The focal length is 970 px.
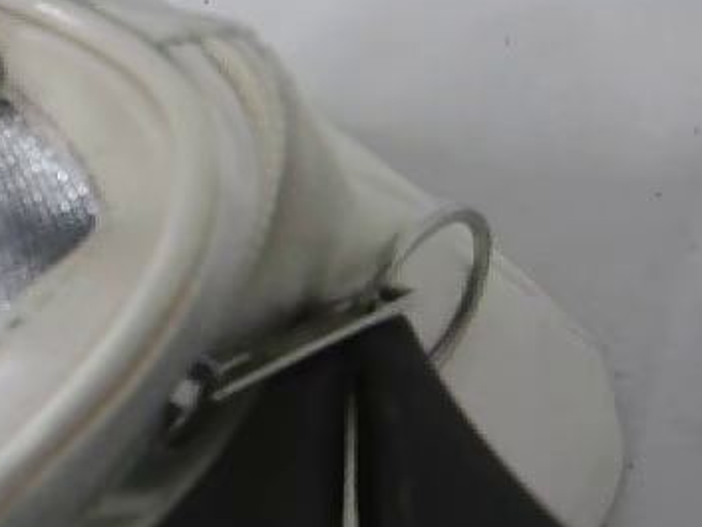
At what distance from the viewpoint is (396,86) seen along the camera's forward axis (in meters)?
0.264

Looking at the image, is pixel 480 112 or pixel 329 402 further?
pixel 480 112

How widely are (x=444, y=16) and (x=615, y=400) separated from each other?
121mm

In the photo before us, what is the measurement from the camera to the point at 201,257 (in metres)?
0.091

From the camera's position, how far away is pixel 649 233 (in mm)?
208

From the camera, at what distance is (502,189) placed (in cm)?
23.3

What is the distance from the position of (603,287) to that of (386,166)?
0.071 m

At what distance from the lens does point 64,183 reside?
0.352ft

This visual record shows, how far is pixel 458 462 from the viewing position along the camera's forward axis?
0.284 feet

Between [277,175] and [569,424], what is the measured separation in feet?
0.377

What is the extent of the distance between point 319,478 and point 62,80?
0.180 ft

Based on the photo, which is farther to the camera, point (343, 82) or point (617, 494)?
point (343, 82)

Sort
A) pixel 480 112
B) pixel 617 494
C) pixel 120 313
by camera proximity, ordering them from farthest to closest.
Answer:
1. pixel 480 112
2. pixel 617 494
3. pixel 120 313

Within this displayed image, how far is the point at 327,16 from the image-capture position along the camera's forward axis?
29.1cm

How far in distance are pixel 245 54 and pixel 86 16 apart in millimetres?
18

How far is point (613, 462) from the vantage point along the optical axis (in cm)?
19.4

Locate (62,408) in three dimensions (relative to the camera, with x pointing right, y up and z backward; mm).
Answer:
(-26, -13, -89)

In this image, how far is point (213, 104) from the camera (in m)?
0.098

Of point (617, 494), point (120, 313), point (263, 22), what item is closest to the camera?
point (120, 313)

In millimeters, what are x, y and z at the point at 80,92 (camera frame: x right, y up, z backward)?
(-30, 19, -108)

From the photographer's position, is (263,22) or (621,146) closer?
(621,146)

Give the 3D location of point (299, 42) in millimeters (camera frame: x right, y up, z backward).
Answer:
(-16, 67, -292)

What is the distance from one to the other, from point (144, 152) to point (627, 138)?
150mm
